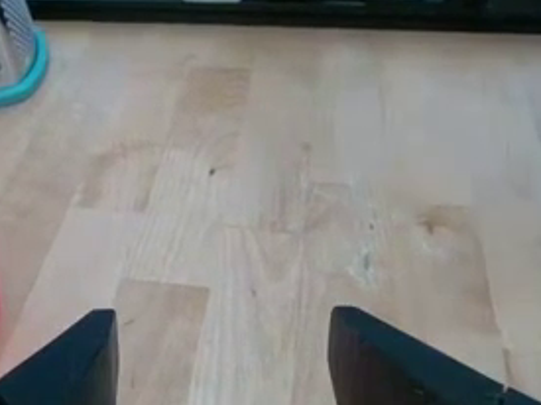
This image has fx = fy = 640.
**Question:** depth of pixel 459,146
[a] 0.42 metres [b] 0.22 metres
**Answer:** [a] 0.42 metres

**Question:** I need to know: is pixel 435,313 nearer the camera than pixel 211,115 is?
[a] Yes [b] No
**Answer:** [a] Yes

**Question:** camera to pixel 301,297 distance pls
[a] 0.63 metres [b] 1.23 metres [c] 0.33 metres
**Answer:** [c] 0.33 metres

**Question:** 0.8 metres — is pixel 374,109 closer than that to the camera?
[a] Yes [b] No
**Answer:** [a] Yes

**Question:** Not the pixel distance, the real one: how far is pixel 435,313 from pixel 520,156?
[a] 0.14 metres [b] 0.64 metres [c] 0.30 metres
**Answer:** [a] 0.14 metres

